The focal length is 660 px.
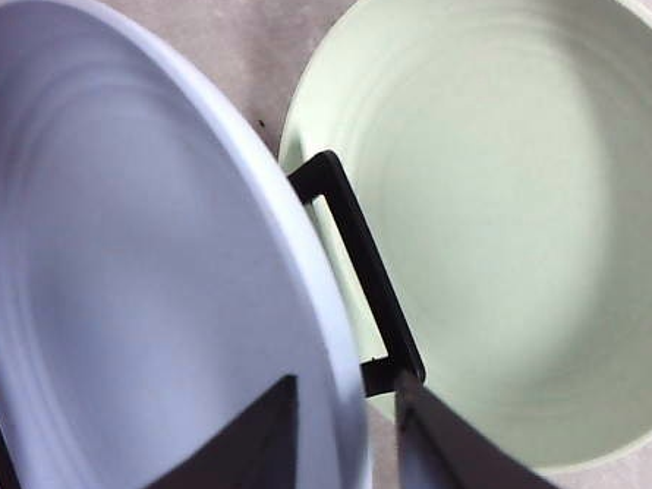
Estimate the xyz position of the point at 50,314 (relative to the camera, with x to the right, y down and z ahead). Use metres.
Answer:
(-0.094, 0.024, 0.230)

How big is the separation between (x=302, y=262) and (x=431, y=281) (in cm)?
17.2

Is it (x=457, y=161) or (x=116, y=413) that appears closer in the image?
(x=116, y=413)

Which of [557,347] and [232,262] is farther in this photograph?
[557,347]

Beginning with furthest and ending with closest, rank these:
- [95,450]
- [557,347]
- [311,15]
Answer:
1. [311,15]
2. [557,347]
3. [95,450]

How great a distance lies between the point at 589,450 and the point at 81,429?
179 millimetres

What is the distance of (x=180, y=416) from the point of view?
19.7 centimetres

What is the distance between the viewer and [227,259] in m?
0.17

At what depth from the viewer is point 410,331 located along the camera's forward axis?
280 millimetres

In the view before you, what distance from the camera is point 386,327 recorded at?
0.925 ft

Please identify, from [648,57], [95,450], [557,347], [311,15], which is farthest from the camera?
[311,15]

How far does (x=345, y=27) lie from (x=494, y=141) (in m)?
0.07

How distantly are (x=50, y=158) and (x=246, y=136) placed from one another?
87mm

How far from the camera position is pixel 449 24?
0.25 metres

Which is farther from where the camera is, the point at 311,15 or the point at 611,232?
the point at 311,15

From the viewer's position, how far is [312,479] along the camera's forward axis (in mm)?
146

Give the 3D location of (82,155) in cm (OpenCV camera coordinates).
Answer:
(-6.9, -2.5, 19.3)

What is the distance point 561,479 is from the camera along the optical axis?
14.97 inches

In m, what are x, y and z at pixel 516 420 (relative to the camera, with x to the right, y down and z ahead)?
(0.077, 0.072, 0.266)

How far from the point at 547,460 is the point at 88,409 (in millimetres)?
167

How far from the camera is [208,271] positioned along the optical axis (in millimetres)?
177

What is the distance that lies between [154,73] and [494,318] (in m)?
0.18

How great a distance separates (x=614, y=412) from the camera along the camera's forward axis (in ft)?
0.78
